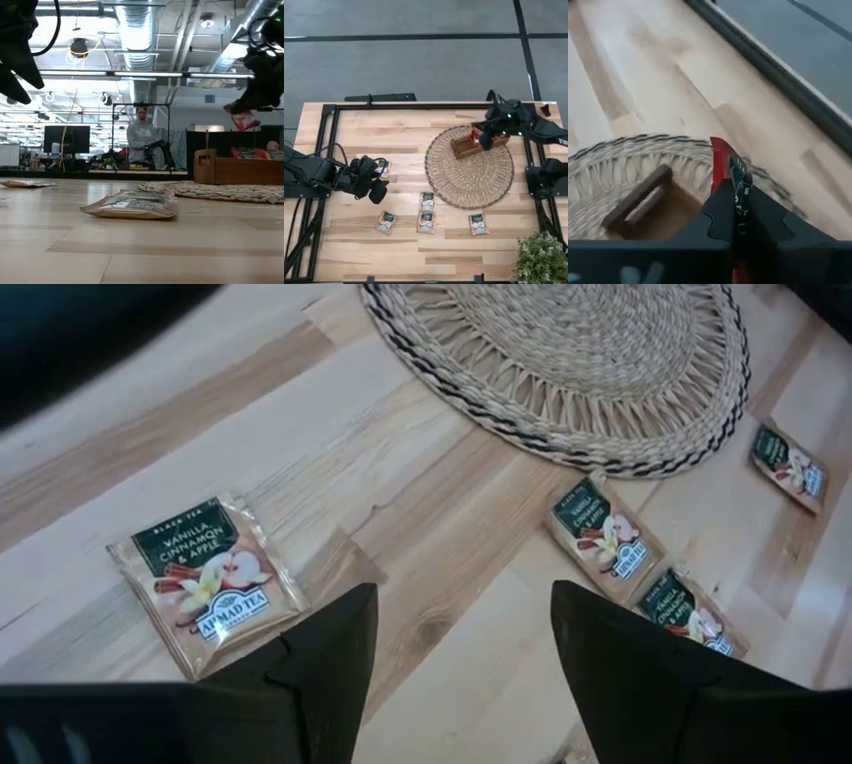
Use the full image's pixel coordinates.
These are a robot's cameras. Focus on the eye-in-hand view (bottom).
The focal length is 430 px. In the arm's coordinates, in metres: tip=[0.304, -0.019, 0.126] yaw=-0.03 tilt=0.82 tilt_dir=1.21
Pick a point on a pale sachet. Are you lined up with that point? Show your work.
Pale sachet: at (207, 580)
Where the gripper would land if lowered straight down: (365, 660)
Error right in the image ≈ -0.082 m
Error up in the image ≈ 0.034 m
Image right, in the arm's axes = (cos(yaw), sin(yaw)) = (cos(-0.03), sin(-0.03)) = (1.000, -0.030)
Image up, in the arm's axes = (-sin(yaw), cos(yaw)) = (0.030, 1.000)
Move = error right × image right + error up × image up = -0.082 × (1.000, -0.030) + 0.034 × (0.030, 1.000) = (-0.081, 0.036) m
Goal = tip + move = (0.304, -0.019) + (-0.081, 0.036) = (0.223, 0.017) m
Distance to move = √((-0.081)² + 0.036²) = 0.089 m
Lined up (within 0.02 m)? 0.089 ≥ 0.02, so no
